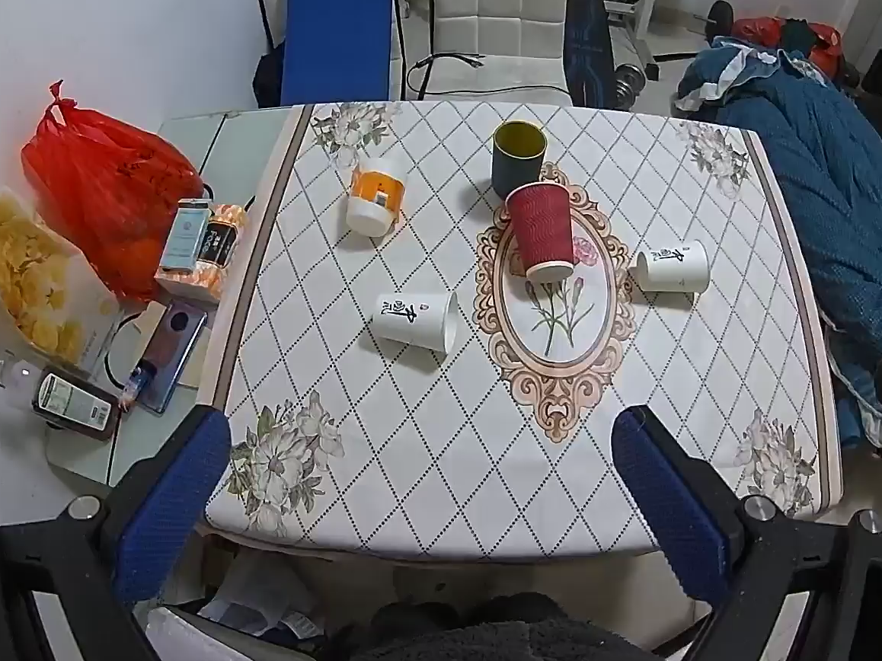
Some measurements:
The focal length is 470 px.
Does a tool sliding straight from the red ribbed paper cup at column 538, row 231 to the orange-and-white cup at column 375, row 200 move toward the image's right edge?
No.

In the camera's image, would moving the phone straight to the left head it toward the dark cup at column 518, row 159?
No.

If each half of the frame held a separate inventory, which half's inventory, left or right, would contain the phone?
Left.

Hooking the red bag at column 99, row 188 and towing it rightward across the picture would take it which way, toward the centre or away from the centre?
Toward the centre.

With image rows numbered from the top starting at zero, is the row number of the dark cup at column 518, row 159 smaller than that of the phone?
Yes.

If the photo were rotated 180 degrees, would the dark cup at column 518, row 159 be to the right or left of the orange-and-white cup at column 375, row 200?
Left.

